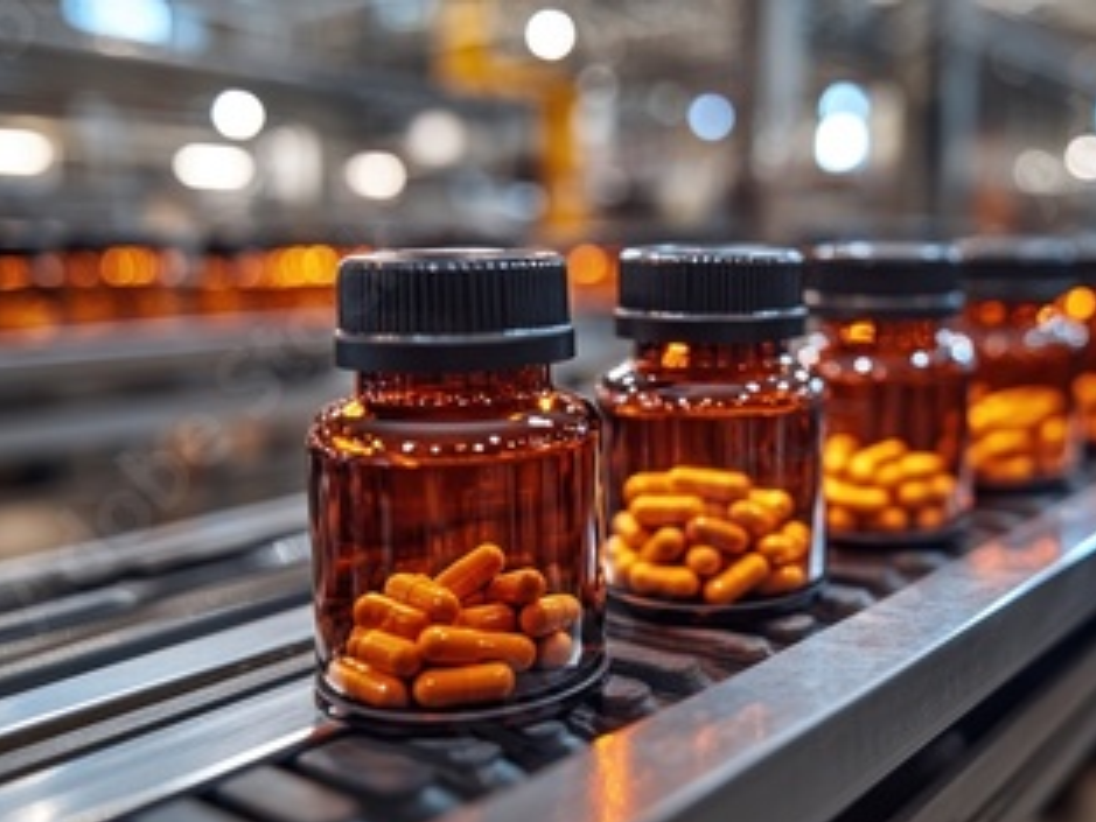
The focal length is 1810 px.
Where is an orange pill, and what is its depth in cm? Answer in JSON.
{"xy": [474, 648], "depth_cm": 34.2}
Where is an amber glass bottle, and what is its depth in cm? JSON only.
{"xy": [456, 494], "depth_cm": 34.5}
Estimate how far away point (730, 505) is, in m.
0.41
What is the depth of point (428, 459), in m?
0.34
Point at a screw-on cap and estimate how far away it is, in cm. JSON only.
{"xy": [453, 309], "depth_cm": 33.5}
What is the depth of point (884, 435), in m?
0.48
